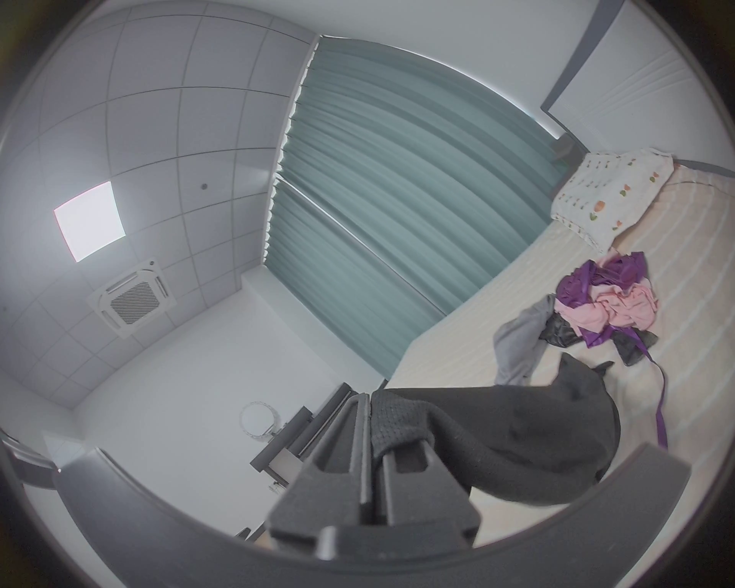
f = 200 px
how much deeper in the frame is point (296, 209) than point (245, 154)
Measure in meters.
Close to 0.63 m.
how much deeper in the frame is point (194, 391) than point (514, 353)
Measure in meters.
Close to 1.56 m.
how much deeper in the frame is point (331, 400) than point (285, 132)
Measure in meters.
Close to 0.74 m.
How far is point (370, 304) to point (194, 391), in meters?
Around 2.72 m, point to point.
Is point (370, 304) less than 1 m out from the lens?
no
